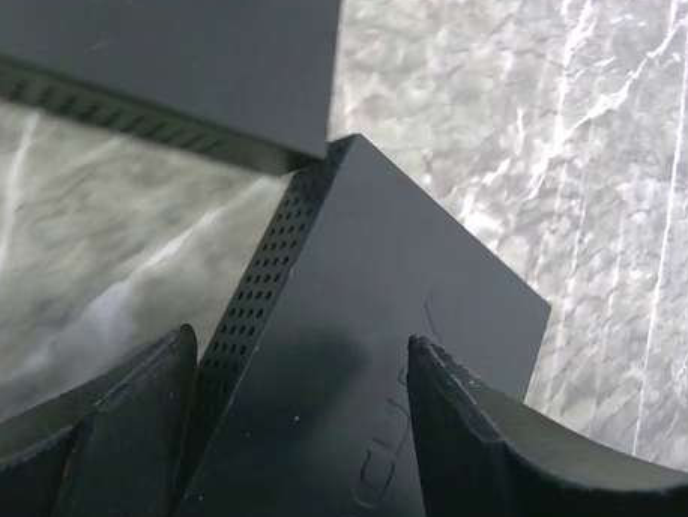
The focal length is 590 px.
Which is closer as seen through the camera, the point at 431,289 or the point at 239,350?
the point at 239,350

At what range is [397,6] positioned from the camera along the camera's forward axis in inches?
8.11

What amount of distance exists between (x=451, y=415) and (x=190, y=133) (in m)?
0.09

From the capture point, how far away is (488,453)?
0.256 feet

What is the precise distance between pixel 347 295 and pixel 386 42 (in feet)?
0.31

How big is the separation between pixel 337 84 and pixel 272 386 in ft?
0.32

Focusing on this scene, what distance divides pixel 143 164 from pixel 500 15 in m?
0.16

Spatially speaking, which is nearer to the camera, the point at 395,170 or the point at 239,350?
the point at 239,350

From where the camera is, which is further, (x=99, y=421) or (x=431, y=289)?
(x=431, y=289)

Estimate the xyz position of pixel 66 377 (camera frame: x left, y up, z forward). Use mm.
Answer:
(65, -28, 134)

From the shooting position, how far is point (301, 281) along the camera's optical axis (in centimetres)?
14.9

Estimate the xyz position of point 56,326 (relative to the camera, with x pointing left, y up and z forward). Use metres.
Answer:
(0.067, -0.016, 0.133)

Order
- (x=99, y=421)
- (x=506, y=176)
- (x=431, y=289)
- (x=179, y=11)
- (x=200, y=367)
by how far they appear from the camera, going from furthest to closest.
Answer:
1. (x=506, y=176)
2. (x=431, y=289)
3. (x=200, y=367)
4. (x=179, y=11)
5. (x=99, y=421)

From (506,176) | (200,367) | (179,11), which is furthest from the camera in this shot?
(506,176)

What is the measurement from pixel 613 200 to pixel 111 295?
237 millimetres

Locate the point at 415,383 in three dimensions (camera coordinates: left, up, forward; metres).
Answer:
(-0.016, -0.029, 0.135)

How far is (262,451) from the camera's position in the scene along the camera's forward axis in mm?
138

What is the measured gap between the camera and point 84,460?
8.0cm

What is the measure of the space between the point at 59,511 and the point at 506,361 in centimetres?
15.0

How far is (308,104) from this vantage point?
0.15m

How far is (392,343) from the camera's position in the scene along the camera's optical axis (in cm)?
16.5

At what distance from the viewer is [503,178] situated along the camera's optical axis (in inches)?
9.27

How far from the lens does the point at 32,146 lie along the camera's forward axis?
133mm
